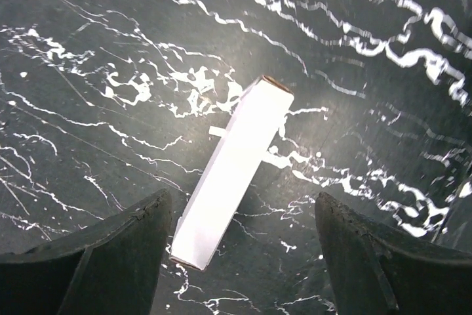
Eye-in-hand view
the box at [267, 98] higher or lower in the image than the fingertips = Higher.
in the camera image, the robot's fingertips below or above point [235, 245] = Above.
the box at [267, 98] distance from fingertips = 7cm.
